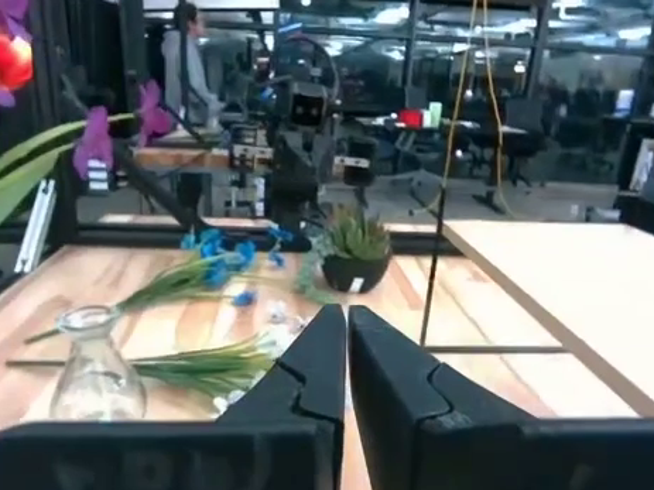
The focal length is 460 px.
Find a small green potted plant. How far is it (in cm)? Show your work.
Position in the image: (356, 237)
Edges: (356, 208), (356, 291)
Apparent size = 291 - 208 = 83 px
True size: about 11.0 cm
Depth = focal length * true size / apparent size = 460 * 11.0 / 83 = 61.0 cm
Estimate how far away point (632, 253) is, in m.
0.38
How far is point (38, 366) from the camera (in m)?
0.43
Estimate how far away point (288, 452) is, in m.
0.04
